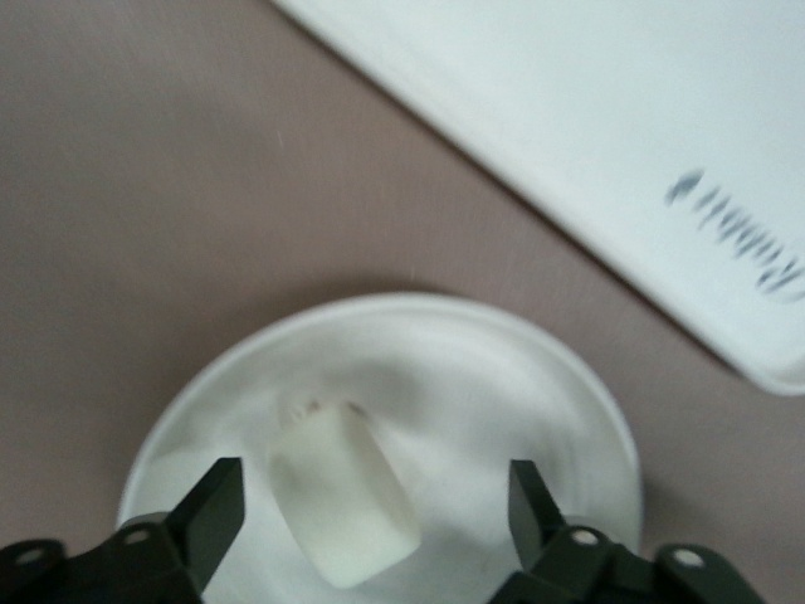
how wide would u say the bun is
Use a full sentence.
A grasp on the bun requires a jaw opening of about 4.1 centimetres.
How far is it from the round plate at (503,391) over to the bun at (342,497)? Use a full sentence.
The round plate and the bun are 7.4 centimetres apart.
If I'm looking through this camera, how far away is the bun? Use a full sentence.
The z-distance from the camera to the bun is 16.5 centimetres.
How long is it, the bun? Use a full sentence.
At full length, the bun measures close to 6.3 centimetres.
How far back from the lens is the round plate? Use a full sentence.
The distance between the lens and the round plate is 19.4 centimetres.
